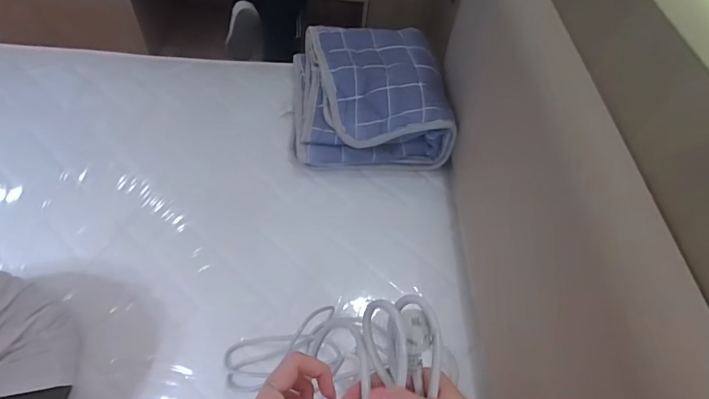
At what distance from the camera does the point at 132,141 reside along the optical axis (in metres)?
1.114

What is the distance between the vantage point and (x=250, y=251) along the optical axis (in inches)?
37.00

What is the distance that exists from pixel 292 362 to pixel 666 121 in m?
0.471

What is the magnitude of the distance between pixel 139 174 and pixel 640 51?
3.409 feet

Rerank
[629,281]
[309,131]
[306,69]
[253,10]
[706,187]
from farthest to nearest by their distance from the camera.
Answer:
[253,10] → [306,69] → [309,131] → [629,281] → [706,187]

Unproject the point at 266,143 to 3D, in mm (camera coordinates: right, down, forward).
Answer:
(-232, -147, 1104)

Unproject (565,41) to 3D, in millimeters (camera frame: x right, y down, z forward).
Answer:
(330, -247, 651)

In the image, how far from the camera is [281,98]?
120.8 centimetres

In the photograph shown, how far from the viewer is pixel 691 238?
1.393ft

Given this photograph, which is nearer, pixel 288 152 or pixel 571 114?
pixel 571 114

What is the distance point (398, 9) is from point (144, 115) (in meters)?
1.210

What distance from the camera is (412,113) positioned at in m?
1.000

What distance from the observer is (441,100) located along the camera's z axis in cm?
105.9

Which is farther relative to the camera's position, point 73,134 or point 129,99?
point 129,99

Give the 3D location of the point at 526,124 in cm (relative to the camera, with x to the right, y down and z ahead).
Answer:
(27.9, -12.2, 67.8)

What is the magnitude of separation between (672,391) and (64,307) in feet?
2.990

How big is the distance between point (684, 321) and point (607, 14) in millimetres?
417

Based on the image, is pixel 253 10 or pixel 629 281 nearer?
pixel 629 281

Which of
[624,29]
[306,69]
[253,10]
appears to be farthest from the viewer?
[253,10]

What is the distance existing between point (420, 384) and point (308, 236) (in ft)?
2.156

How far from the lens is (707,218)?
1.347 feet

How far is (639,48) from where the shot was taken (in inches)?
20.17

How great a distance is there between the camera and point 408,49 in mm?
1164
